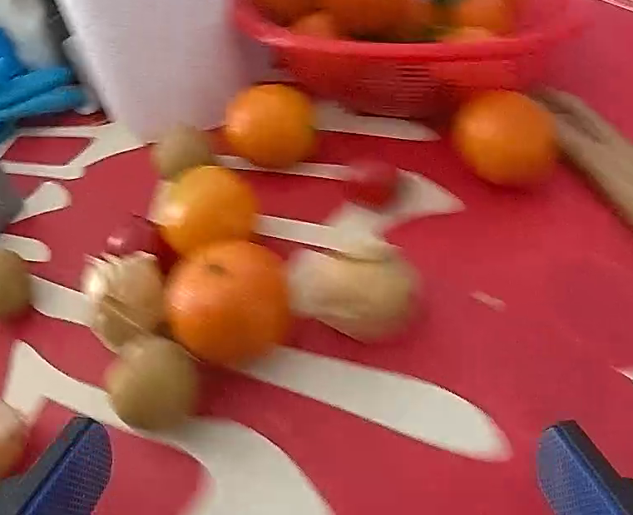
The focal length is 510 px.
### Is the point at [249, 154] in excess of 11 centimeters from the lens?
yes

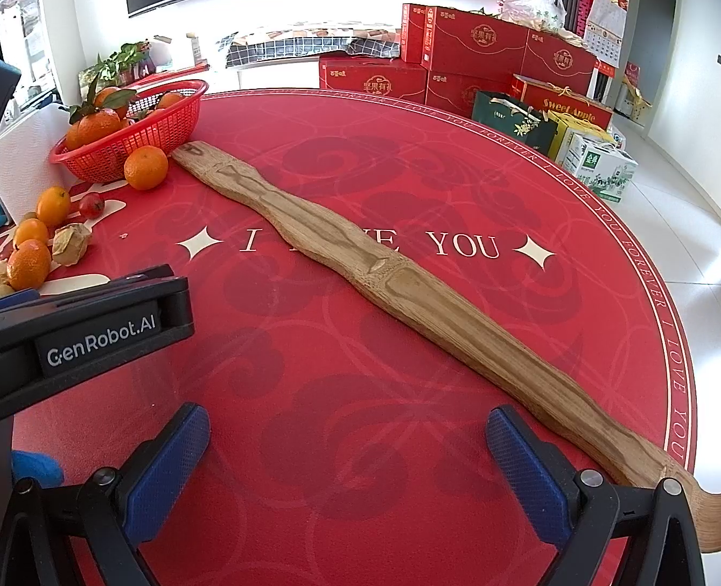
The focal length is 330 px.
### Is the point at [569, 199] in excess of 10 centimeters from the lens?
yes

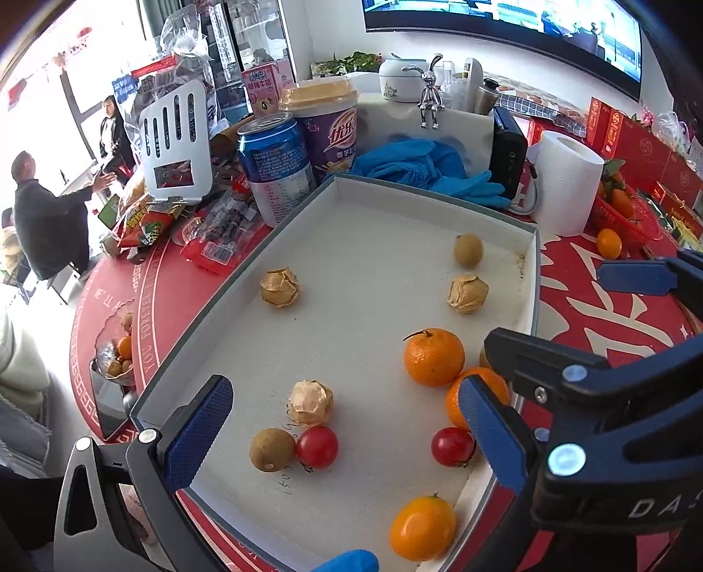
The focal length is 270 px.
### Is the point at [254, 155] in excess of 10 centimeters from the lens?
yes

